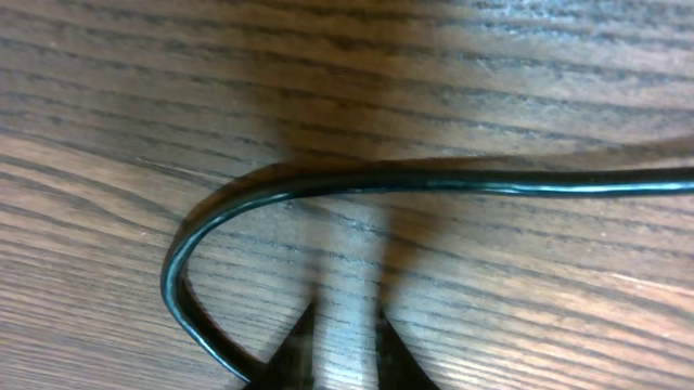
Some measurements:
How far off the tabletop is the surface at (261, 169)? 0 millimeters.
